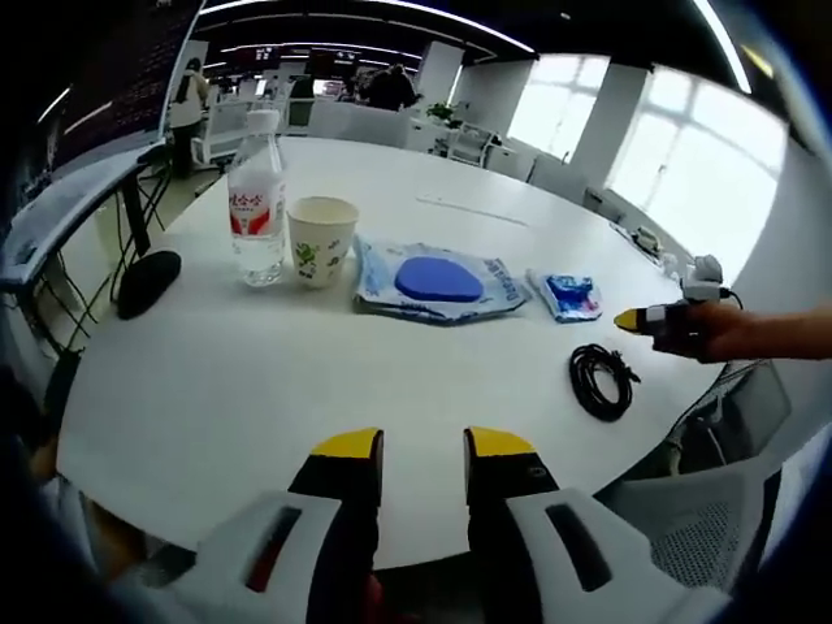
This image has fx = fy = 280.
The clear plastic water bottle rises 6.6 inches from the work surface.
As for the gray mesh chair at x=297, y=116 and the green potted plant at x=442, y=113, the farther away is the green potted plant.
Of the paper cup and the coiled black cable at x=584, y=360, the coiled black cable is less tall.
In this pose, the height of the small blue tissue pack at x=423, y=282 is 0.8 inches.
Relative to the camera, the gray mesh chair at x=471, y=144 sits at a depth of 120.1 inches.
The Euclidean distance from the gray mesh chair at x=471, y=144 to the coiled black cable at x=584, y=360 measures 139.8 inches.
